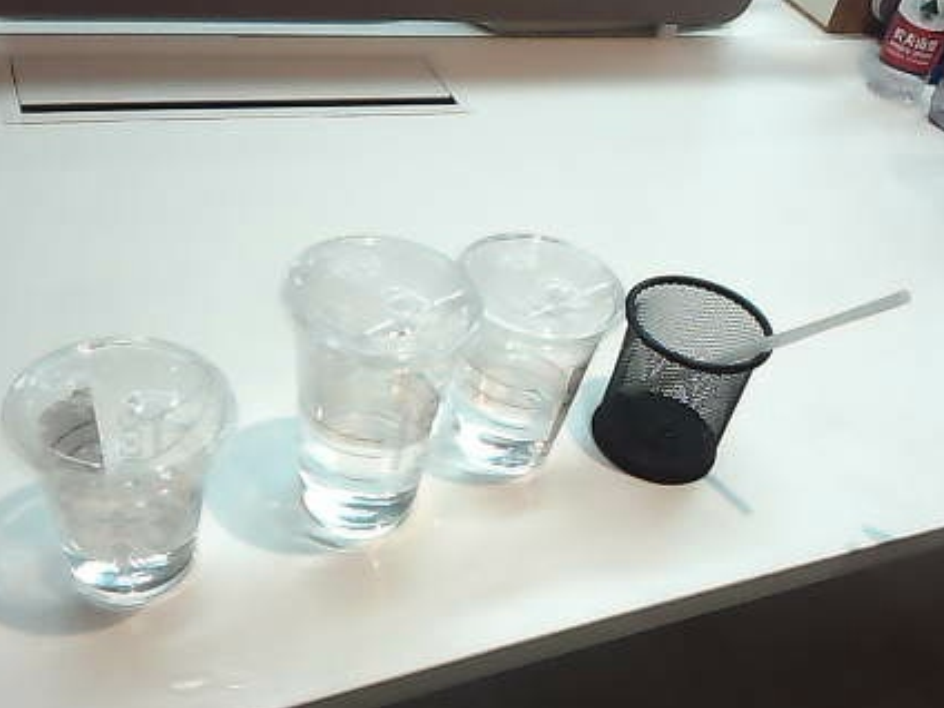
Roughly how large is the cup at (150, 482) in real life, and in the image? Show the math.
Physical size ≈ 12.1 cm
Edge pixels: (86, 342), (188, 565)
Apparent size = sqrt((188 - 86)^2 + (565 - 342)^2) = 245 px
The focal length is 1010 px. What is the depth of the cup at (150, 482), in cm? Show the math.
Distance = focal length * physical size / apparent size = 1010 * 12.1 / 245 = 49.9 cm
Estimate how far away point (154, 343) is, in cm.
48.0
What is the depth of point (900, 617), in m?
1.56
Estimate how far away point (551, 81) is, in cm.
103.7
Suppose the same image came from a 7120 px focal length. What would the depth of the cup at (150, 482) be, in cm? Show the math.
Distance = focal length * physical size / apparent size = 7120 * 12.1 / 245 = 351.6 cm
